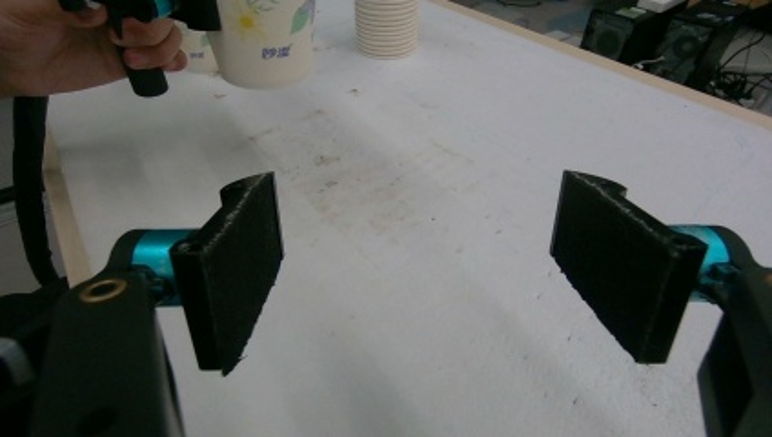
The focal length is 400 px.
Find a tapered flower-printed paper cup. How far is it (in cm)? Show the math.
Pixel: (264, 40)
Edge pixels: (212, 44), (312, 44)
Size in the image = 312 − 212 = 100 px
Physical size ≈ 5.1 cm
Distance from the camera = focal length × physical size / size in the image = 400 × 5.1 / 100 = 20.4 cm
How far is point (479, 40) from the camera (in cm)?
48.8
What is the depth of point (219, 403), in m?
0.190
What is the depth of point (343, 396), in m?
0.192
